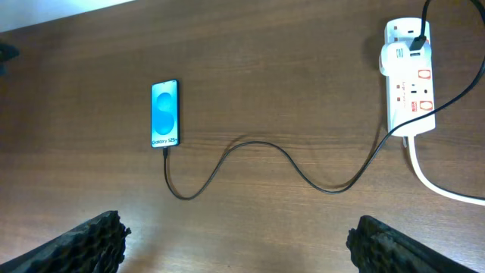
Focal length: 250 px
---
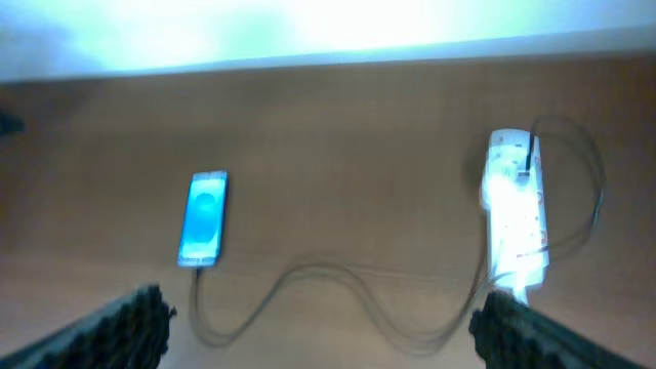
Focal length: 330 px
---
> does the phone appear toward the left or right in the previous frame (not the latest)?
Left.
